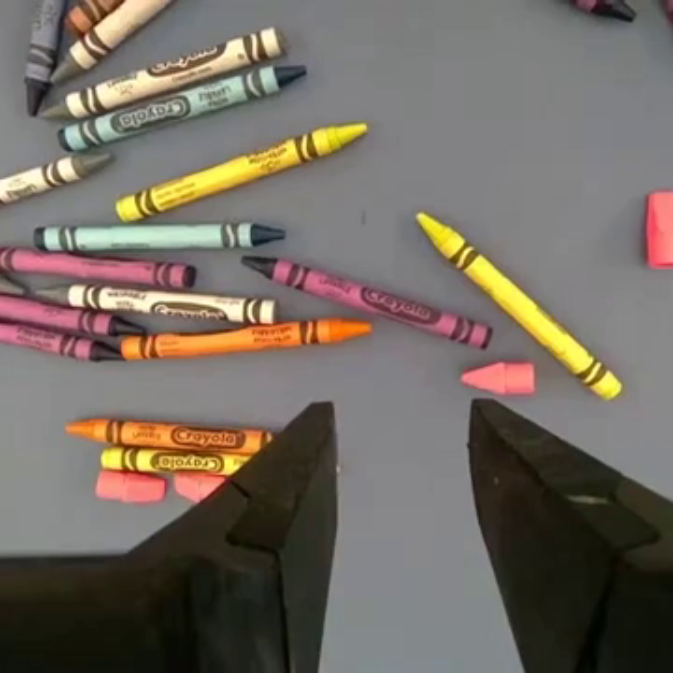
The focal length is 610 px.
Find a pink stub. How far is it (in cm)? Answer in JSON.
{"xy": [666, 217], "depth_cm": 19.6}
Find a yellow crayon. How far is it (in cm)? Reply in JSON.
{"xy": [462, 255], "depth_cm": 20.6}
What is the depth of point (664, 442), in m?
0.217
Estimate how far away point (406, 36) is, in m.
0.201
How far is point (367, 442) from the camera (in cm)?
22.8
